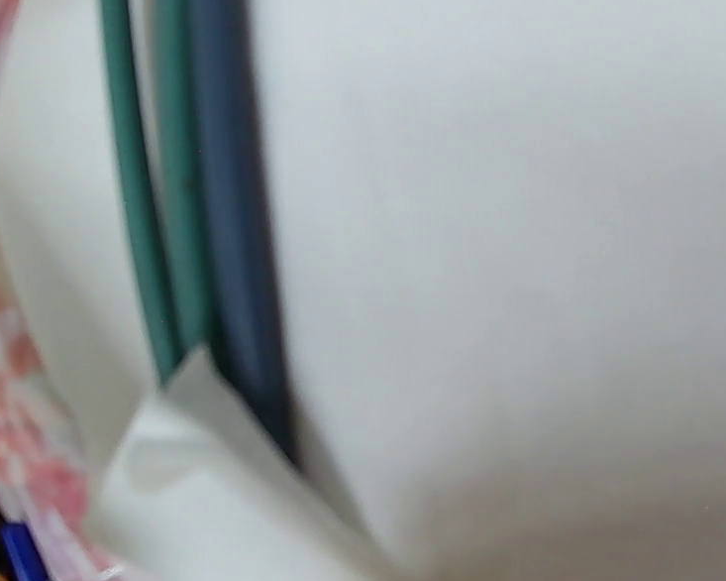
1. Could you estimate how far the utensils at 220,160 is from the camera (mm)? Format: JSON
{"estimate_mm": 86}
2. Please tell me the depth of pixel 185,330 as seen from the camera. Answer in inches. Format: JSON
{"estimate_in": 3.8}
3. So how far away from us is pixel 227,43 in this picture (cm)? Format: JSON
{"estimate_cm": 8.3}
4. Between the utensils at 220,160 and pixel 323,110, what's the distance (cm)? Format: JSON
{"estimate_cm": 1.7}
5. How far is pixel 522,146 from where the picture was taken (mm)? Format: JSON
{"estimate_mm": 61}
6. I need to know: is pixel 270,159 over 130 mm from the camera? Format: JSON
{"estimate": false}
